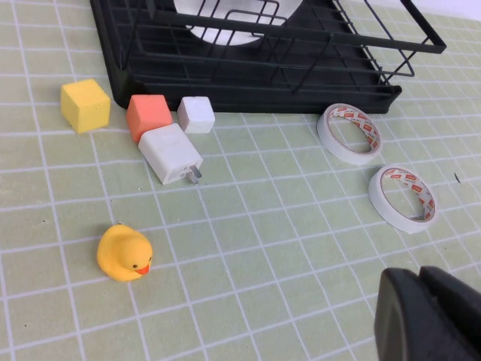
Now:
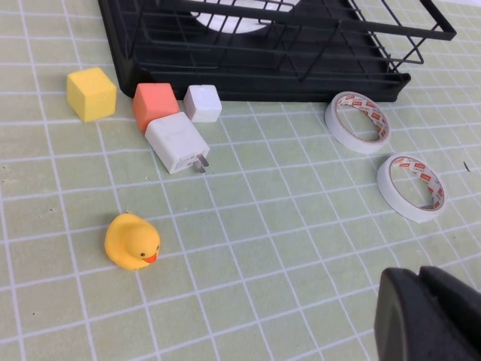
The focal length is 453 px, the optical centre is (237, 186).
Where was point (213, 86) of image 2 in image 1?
[207, 98]
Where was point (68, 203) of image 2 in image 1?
[60, 214]
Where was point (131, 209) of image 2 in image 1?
[123, 220]
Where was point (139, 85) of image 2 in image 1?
[133, 96]
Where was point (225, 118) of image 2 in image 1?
[218, 129]
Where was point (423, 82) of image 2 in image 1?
[414, 94]
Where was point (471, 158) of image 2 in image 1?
[462, 169]
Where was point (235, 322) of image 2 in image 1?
[227, 333]
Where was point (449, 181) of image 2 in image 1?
[439, 192]
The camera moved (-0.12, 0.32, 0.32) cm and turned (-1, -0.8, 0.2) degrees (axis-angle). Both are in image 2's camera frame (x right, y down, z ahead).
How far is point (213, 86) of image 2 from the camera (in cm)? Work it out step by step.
Match in image 1: (207, 98)
Lens distortion: small
With the camera's turn undone = (207, 98) rotated by (1, 0.8, -0.2) degrees = (213, 90)
Parallax in y = 90 - 86 = 4 px, too small to triangulate
Estimated depth ≈ 52.4 cm
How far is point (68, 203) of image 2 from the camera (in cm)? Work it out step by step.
Match in image 1: (60, 214)
Lens distortion: small
With the camera's turn undone = (60, 214) rotated by (1, 0.8, -0.2) degrees = (67, 207)
Parallax in y = 207 - 203 = 4 px, too small to triangulate
Estimated depth ≈ 40.8 cm
